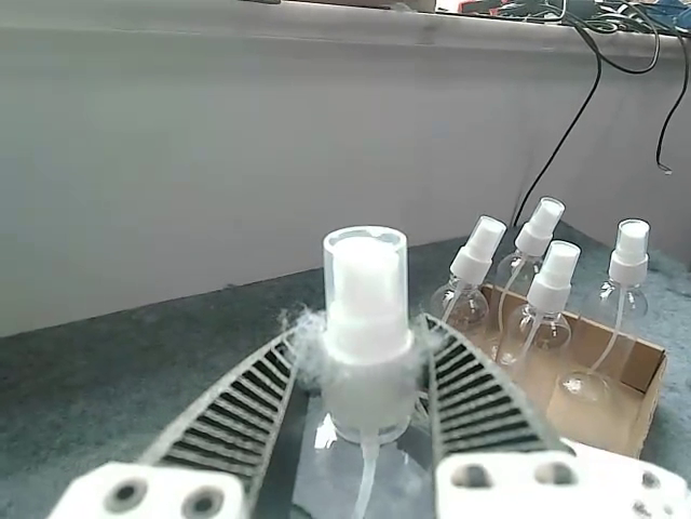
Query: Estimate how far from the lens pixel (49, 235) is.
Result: 40.5 cm.
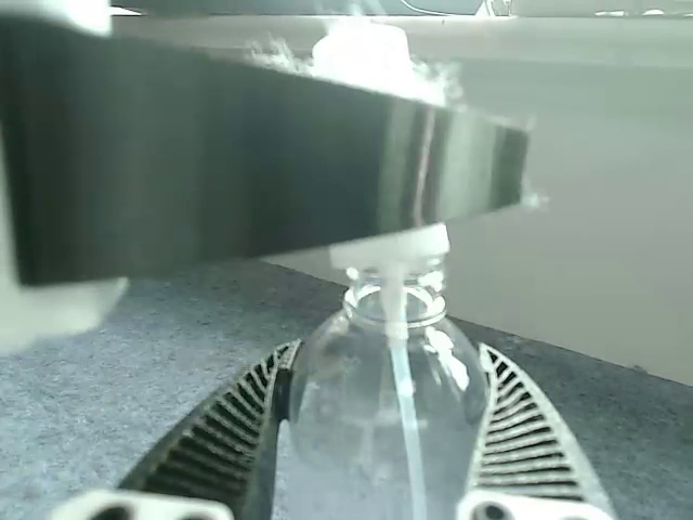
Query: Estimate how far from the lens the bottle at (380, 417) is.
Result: 10.9 cm.
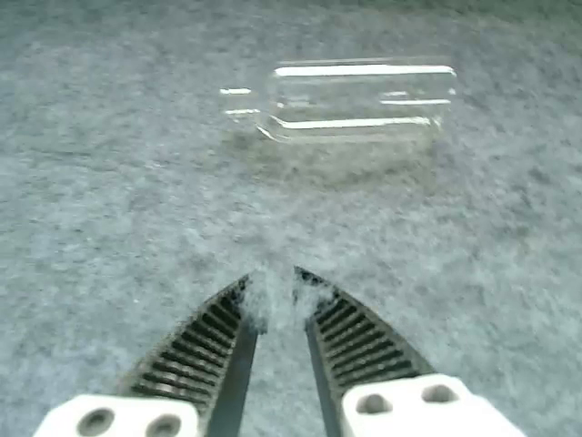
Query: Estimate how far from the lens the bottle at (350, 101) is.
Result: 23.7 cm.
